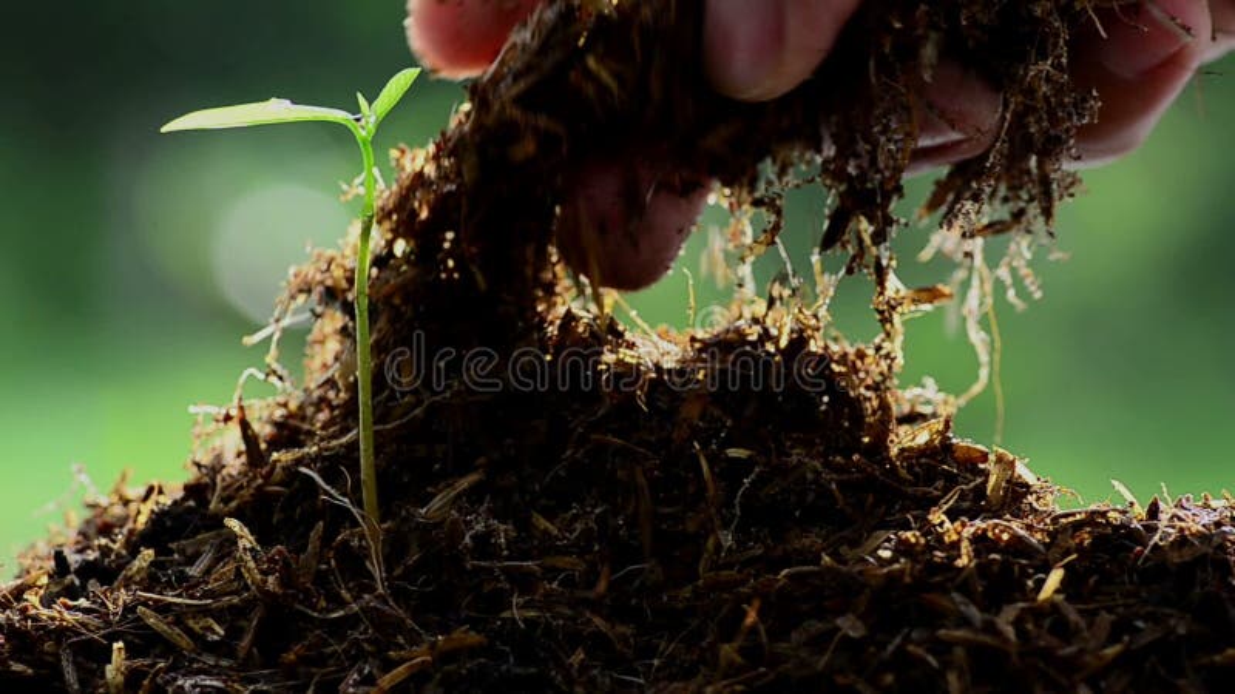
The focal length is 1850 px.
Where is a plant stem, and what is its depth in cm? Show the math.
Location: (365, 338)
Opposite edges: (365, 134), (371, 529)
Span in the image = sqrt((371 - 365)**2 + (529 - 134)**2) = 395 px
Actual span ~ 4.4 cm
Depth = focal length * actual span / span in the image = 1850 * 4.4 / 395 = 20.6 cm
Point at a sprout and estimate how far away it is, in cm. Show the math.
Location: (369, 175)
Opposite edges: (309, 110), (374, 535)
Span in the image = sqrt((374 - 309)**2 + (535 - 110)**2) = 430 px
Actual span ~ 4.8 cm
Depth = focal length * actual span / span in the image = 1850 * 4.8 / 430 = 20.7 cm
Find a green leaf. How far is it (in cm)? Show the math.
Location: (257, 116)
Opposite edges: (159, 130), (351, 114)
Span in the image = sqrt((351 - 159)**2 + (130 - 114)**2) = 193 px
Actual span ~ 2.1 cm
Depth = focal length * actual span / span in the image = 1850 * 2.1 / 193 = 20.1 cm
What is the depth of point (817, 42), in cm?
22.2
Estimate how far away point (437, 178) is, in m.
0.23
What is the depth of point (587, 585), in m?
0.20
